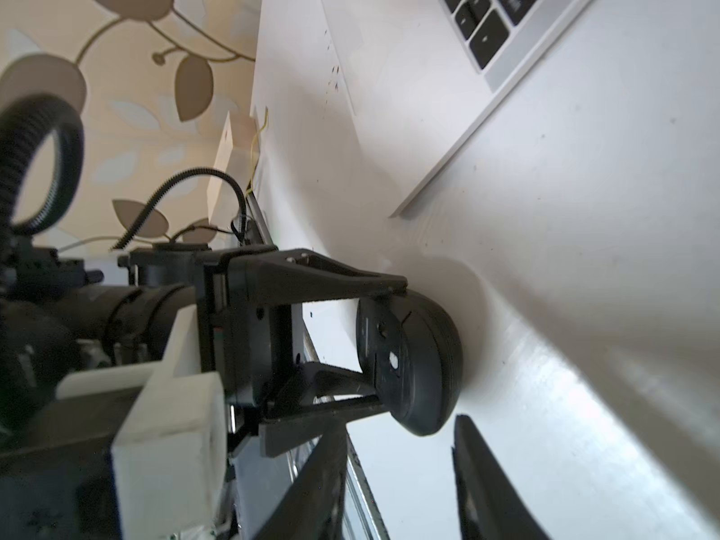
Under 0.21 metres from my fingertips to the laptop?
(A) No
(B) Yes
B
